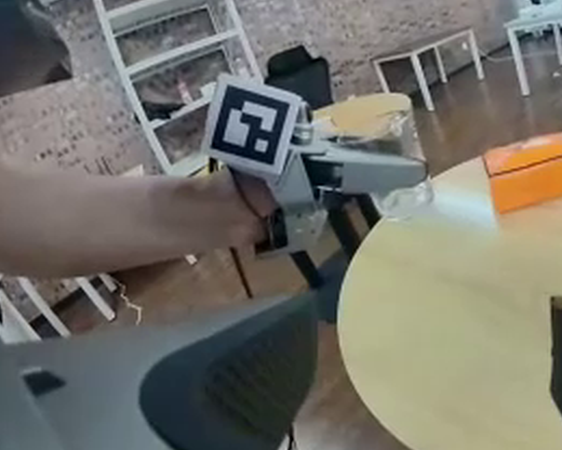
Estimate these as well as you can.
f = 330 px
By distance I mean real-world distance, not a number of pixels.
A straight line from the spot at pixel <355, 87> to the spot at pixel <264, 65> would be 1.11 metres long.
By my estimate, the spot at pixel <301, 187> is 0.27 metres from the camera.
The z-distance from the camera to the spot at pixel <264, 65> is 3.23 metres.
From the camera's viewpoint, the farther of the spot at pixel <554, 65> and the spot at pixel <394, 1> is the spot at pixel <394, 1>.
Of the spot at pixel <355, 87> and the spot at pixel <171, 94>, the one with the larger depth is the spot at pixel <355, 87>.
The picture puts the spot at pixel <273, 16> at a depth of 3.09 metres.
